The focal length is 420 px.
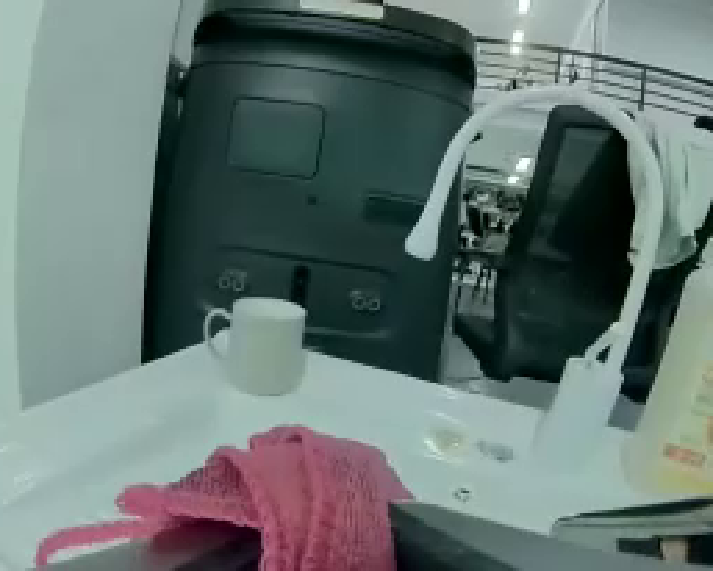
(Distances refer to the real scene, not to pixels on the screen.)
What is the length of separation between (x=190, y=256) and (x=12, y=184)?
331mm

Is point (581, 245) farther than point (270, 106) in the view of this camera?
Yes

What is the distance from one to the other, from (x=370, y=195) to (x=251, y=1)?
377 millimetres

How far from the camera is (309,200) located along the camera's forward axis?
0.70m

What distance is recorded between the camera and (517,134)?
187.34 inches

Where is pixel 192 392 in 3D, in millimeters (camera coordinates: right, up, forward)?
(-180, -117, 433)

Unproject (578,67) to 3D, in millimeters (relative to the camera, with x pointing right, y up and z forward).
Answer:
(2887, 2846, 4804)

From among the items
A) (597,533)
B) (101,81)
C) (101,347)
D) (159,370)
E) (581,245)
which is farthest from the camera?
(581,245)

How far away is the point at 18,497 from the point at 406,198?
66.2cm

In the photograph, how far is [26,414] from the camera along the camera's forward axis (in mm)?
297

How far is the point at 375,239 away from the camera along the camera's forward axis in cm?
72.2

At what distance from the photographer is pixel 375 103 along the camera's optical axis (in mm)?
685

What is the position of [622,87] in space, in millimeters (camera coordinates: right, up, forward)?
(3417, 2565, 4641)

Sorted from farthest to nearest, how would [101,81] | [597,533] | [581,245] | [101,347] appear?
1. [581,245]
2. [101,347]
3. [101,81]
4. [597,533]

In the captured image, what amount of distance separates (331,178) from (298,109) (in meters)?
0.13

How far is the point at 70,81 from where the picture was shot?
45.2cm

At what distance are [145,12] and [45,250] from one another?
384 millimetres

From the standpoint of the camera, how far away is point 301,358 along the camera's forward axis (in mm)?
499

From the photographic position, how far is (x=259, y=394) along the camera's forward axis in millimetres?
465

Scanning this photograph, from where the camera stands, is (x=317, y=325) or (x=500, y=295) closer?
(x=317, y=325)

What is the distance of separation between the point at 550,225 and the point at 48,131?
0.95m

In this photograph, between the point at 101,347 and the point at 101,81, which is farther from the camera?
the point at 101,347

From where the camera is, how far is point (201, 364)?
486 mm
